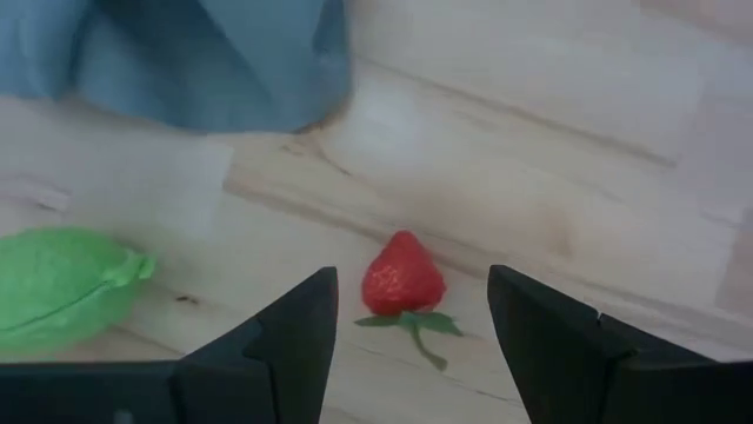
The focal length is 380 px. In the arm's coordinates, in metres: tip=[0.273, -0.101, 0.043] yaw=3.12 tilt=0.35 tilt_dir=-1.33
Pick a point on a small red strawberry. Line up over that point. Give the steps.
Small red strawberry: pixel (400, 277)
Spot straight below the gripper: (414, 263)
Gap right in the picture ≈ -0.006 m
Gap up in the picture ≈ -0.005 m
Picture right, in the arm's axes = (cos(yaw), sin(yaw)) = (cos(3.12), sin(3.12)) = (-1.000, 0.022)
Picture up, in the arm's axes = (-sin(yaw), cos(yaw)) = (-0.022, -1.000)
Move = gap right · picture right + gap up · picture up = -0.006 · (-1.000, 0.022) + (-0.005) · (-0.022, -1.000) = (0.006, 0.005) m
New position = tip + move = (0.273, -0.101) + (0.006, 0.005) = (0.279, -0.096) m
Distance to move = √(0.006² + 0.005²) = 0.008 m
Already lined up (within 0.02 m)? 0.008 < 0.02, so yes
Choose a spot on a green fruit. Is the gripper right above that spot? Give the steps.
Green fruit: pixel (59, 286)
Spot straight below the gripper: (414, 263)
Gap right in the picture ≈ -0.127 m
Gap up in the picture ≈ -0.008 m
Picture right, in the arm's axes = (cos(yaw), sin(yaw)) = (cos(3.12), sin(3.12)) = (-1.000, 0.022)
Picture up, in the arm's axes = (-sin(yaw), cos(yaw)) = (-0.022, -1.000)
Move = gap right · picture right + gap up · picture up = -0.127 · (-1.000, 0.022) + (-0.008) · (-0.022, -1.000) = (0.127, 0.005) m
New position = tip + move = (0.273, -0.101) + (0.127, 0.005) = (0.400, -0.096) m
Distance to move = √(0.127² + 0.005²) = 0.127 m
Lined up (within 0.02 m)? 0.127 ≥ 0.02, so no
